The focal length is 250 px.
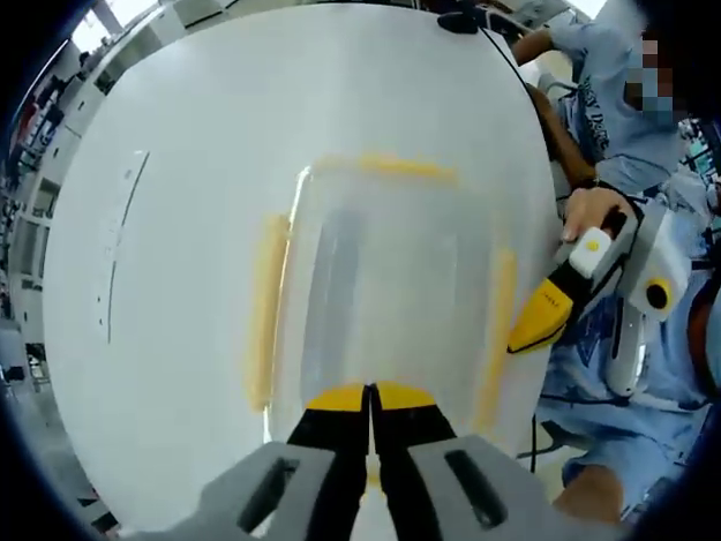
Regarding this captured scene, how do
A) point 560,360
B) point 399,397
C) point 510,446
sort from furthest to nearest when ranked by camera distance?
point 560,360 → point 510,446 → point 399,397

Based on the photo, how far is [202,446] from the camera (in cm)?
18.2

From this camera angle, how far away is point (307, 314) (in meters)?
0.202

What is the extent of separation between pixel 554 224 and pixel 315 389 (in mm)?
307

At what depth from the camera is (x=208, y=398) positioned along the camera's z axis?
0.628 feet

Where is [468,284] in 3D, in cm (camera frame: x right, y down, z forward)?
(9.7, 1.3, 20.3)

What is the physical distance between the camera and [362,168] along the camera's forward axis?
218 mm

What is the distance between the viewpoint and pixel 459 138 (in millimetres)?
223

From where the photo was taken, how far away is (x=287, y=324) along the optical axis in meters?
0.201

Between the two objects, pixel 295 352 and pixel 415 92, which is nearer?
pixel 295 352

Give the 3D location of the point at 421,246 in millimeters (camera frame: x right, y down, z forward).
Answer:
(53, -21, 208)

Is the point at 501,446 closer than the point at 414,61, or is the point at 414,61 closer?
the point at 501,446

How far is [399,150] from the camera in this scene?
22.0 centimetres

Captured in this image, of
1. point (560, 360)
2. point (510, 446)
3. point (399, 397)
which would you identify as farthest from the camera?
point (560, 360)

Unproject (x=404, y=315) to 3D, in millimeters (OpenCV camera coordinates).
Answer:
(37, 38, 201)

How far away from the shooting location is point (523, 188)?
21.6cm

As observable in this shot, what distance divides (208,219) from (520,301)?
328mm

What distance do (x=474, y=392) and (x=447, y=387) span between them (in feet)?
0.103

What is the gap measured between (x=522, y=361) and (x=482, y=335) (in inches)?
2.38

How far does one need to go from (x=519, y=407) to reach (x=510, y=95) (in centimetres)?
41.1

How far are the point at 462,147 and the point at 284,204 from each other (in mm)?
194

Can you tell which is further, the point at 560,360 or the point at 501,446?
the point at 560,360

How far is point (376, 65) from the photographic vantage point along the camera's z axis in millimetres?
239
